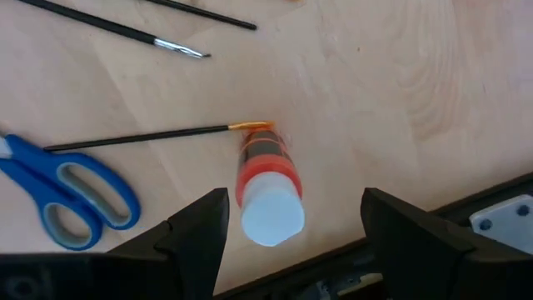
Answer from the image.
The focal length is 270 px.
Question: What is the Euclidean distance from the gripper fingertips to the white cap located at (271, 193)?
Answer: 0.8 cm.

